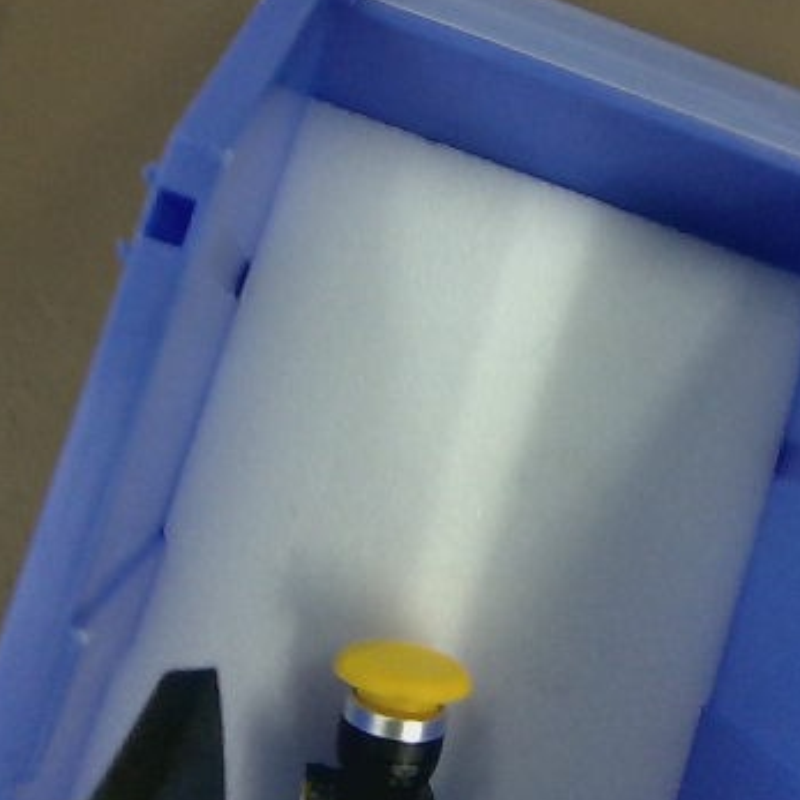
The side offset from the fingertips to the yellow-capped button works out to 28 mm to the left.
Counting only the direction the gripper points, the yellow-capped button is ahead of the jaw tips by 123 mm.
